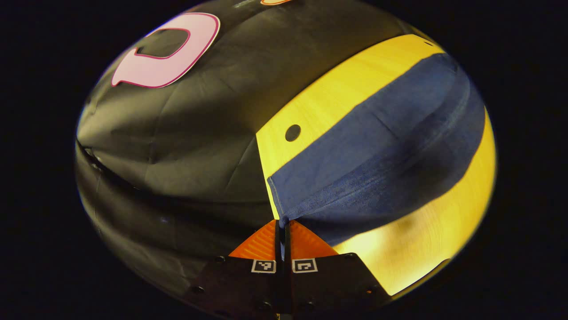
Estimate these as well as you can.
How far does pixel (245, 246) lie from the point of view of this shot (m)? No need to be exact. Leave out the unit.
0.09
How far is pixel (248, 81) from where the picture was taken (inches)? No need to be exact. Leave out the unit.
12
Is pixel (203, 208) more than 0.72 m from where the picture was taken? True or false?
false
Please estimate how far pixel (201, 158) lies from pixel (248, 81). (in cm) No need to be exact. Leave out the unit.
32
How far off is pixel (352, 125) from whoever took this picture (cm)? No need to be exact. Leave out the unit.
23
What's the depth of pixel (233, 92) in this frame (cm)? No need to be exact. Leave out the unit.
31
